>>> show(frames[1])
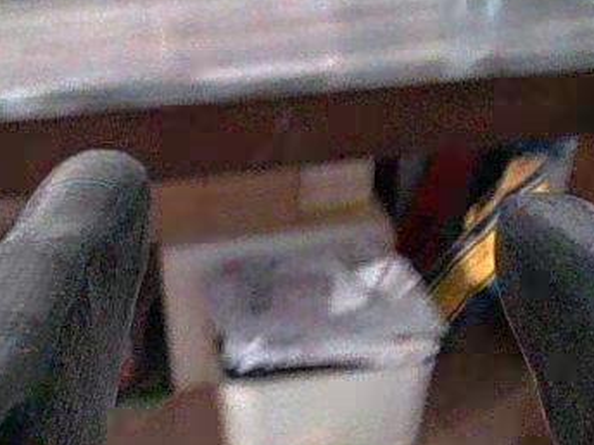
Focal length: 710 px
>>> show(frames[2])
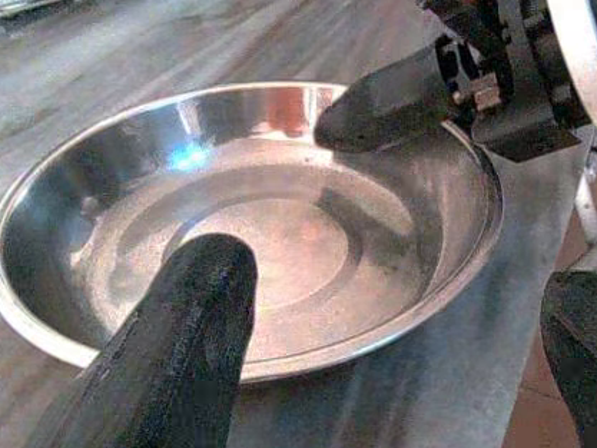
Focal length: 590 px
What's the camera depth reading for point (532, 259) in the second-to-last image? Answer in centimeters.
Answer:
10
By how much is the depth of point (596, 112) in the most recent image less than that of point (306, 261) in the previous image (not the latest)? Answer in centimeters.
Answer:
95
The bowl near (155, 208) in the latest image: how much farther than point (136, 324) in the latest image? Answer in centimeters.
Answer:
17
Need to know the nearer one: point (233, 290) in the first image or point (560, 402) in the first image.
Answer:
point (560, 402) in the first image
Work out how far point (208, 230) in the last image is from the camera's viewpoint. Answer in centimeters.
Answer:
23
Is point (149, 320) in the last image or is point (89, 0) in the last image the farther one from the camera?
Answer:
point (89, 0) in the last image
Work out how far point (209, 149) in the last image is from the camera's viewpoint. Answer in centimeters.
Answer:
26
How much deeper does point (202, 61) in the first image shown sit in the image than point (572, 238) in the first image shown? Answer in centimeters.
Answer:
45
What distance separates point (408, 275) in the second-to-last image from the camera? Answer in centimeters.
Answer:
108
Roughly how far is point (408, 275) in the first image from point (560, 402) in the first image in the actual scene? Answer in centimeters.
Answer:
100
